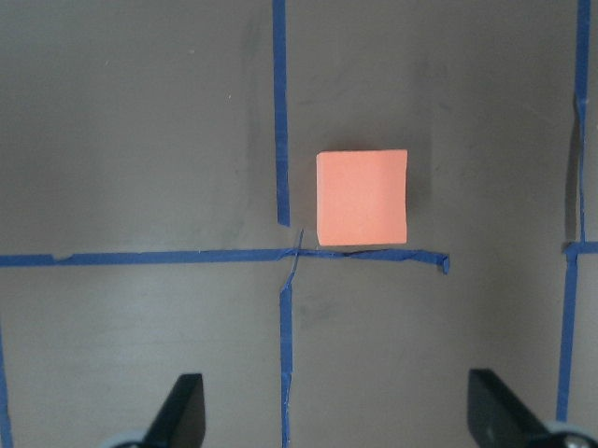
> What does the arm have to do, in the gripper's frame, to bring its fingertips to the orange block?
Right 28 mm; up 56 mm; forward 136 mm.
